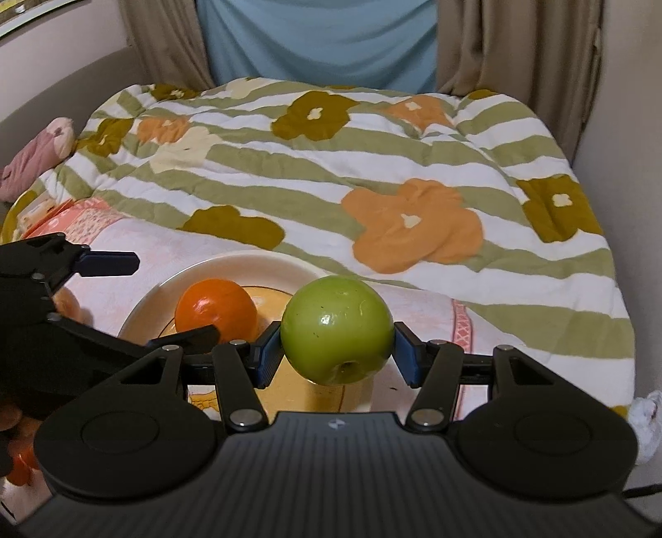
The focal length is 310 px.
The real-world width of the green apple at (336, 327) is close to 0.05 m.
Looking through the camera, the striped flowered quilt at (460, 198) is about 0.58 m away.
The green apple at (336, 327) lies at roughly 0.11 m from the camera.
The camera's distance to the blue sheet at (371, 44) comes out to 1.10 m.
